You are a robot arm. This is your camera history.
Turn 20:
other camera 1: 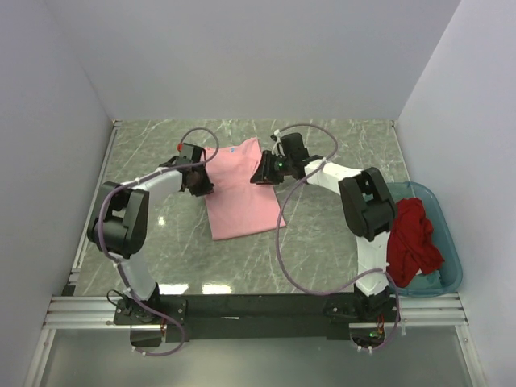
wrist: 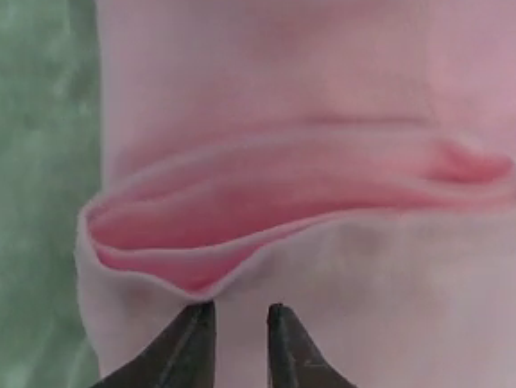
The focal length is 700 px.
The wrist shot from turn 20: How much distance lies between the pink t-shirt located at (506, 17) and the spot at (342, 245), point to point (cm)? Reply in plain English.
Best guess: 7.2 centimeters.

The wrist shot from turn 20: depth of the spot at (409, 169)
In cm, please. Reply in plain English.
It's about 18.4 centimeters away.

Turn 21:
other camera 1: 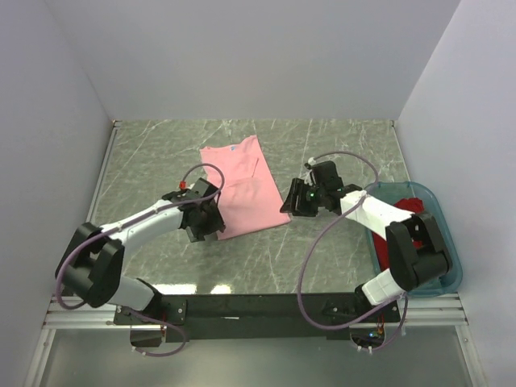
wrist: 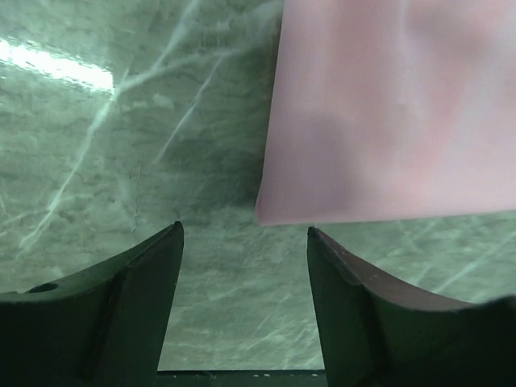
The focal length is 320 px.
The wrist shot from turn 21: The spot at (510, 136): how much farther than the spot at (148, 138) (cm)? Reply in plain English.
by 2.9 centimeters

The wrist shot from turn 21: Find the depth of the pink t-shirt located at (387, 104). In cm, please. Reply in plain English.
I'd say 15.0 centimeters.

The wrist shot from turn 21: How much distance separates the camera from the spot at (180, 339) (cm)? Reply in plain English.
Its depth is about 23.6 centimeters.

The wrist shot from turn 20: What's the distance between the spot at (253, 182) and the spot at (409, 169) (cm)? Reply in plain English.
About 4.3 centimeters apart.

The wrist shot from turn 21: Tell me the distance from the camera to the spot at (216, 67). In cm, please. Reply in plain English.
I'd estimate 13.5 centimeters.

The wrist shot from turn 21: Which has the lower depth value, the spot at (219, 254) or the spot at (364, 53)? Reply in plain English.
I'd say the spot at (364, 53).

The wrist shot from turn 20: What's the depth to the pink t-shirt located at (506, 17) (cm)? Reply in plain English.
It's 18.3 centimeters away.

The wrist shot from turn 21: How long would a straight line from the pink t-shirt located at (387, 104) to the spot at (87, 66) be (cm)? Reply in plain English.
13.3 centimeters or so.

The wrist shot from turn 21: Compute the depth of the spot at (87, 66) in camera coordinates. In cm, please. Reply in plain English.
Its depth is about 12.5 centimeters.

